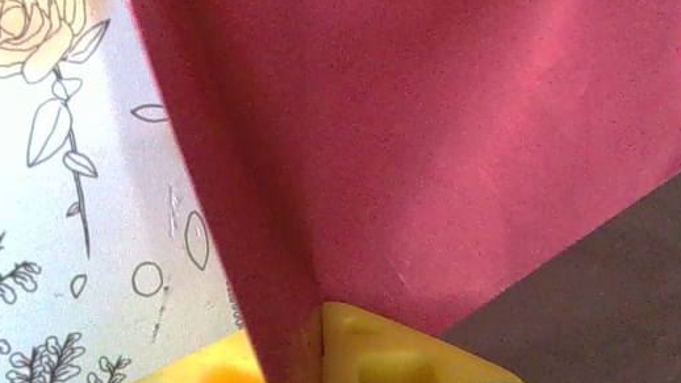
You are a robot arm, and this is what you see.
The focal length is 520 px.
How far do the arm's fingertips sit from the paper seen at (54, 265), in centimeters? Format: JSON
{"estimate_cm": 4.8}

